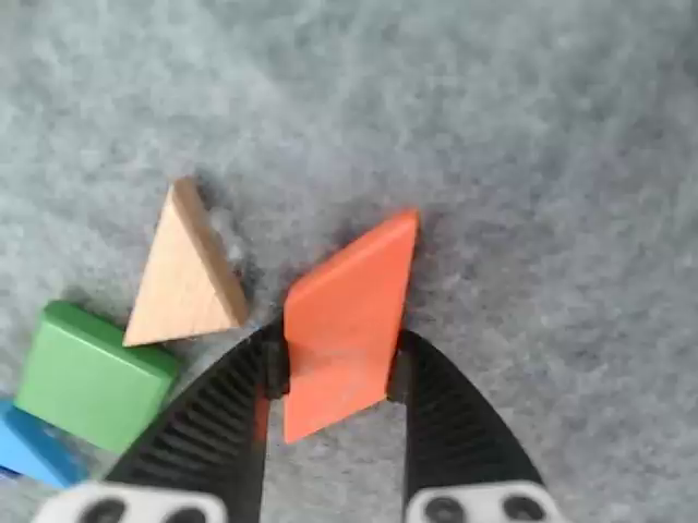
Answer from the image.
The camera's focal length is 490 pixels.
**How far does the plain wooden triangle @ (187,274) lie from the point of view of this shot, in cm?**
11.4 centimeters from the camera.

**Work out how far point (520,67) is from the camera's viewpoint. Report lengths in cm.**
Depth: 9.0 centimeters.

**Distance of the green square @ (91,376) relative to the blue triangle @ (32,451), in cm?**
~3.9 centimeters

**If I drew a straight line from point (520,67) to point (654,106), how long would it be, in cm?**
Roughly 2.6 centimeters.

